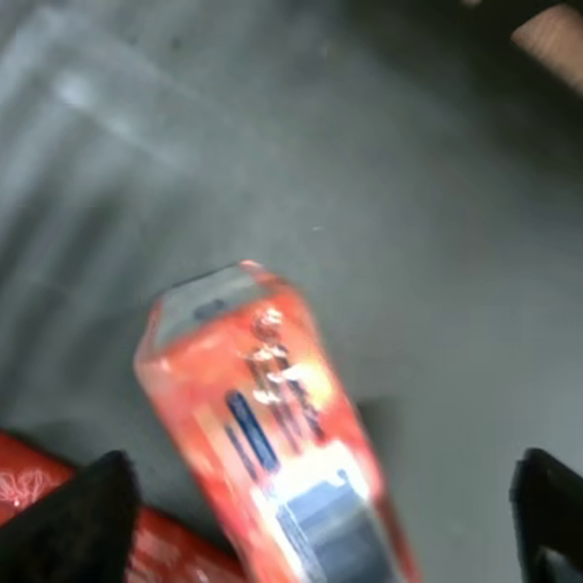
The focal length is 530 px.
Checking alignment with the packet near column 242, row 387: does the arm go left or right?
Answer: left
